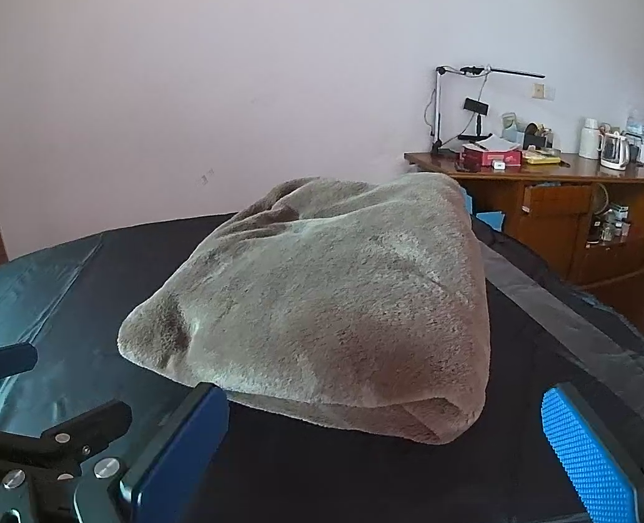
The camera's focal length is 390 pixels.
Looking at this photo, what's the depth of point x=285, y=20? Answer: ~1466 millimetres
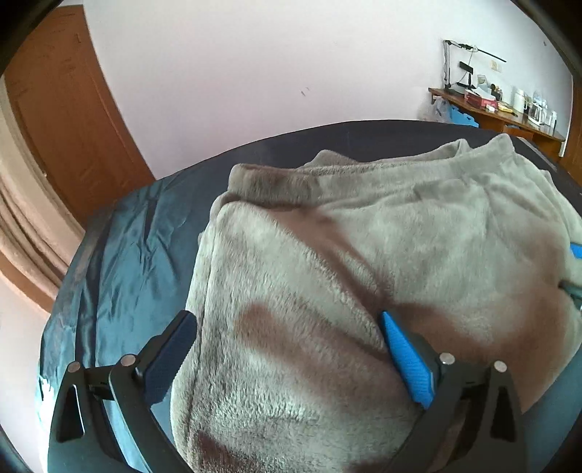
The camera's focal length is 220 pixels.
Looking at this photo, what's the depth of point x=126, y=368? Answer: ~57 millimetres
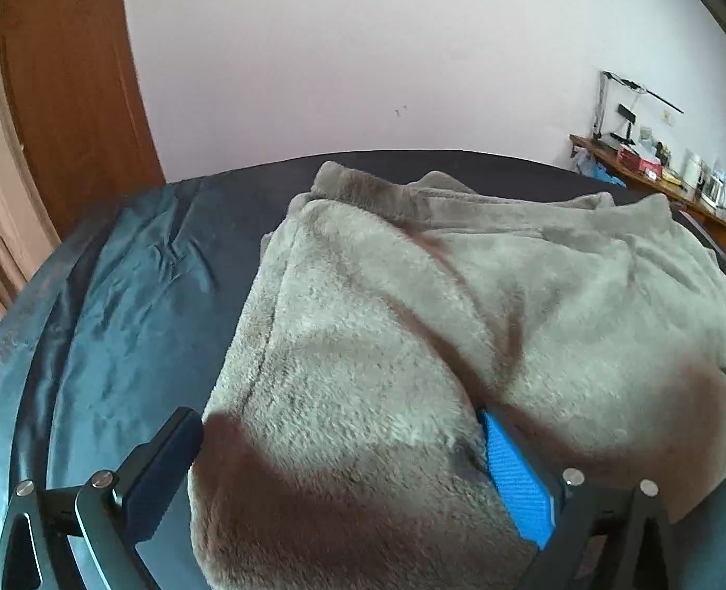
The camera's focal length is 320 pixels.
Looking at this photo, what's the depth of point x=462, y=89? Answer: ~1200 millimetres
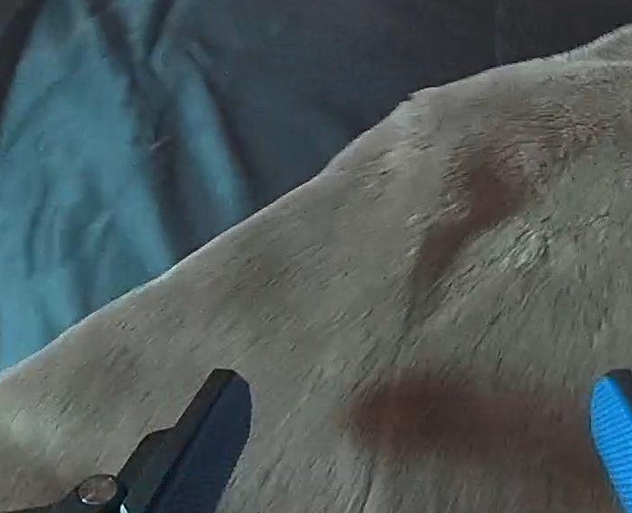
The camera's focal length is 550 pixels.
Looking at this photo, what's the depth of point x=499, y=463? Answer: ~128 millimetres
